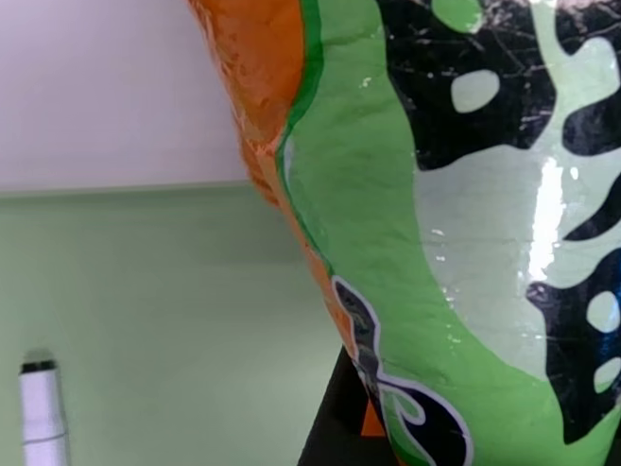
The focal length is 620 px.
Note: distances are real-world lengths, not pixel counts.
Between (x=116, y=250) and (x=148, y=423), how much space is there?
0.088 metres

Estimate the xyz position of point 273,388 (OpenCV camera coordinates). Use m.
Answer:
(-0.018, 0.079, 0.314)

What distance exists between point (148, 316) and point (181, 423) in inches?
2.22

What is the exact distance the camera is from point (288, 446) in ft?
1.015

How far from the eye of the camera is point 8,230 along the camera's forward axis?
335 mm

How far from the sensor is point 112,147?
340 millimetres

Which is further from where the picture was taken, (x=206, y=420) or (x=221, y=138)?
(x=221, y=138)

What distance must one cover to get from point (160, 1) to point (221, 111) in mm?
69

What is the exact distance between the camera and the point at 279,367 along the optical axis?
0.315 metres

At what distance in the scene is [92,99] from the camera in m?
0.344

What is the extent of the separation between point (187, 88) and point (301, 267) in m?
0.112

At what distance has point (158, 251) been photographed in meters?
0.328

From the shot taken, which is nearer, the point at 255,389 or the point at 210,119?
the point at 255,389

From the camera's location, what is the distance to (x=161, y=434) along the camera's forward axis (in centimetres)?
31.5

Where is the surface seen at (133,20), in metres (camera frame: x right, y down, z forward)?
(-0.090, -0.111, 0.349)

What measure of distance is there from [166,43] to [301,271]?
0.140m

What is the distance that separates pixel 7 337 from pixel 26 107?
118 millimetres

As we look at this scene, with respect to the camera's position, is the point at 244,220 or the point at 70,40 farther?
the point at 70,40

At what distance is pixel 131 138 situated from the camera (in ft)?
1.115

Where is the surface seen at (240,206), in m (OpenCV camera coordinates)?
(-0.034, -0.013, 0.328)

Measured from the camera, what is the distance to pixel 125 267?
32.8 centimetres
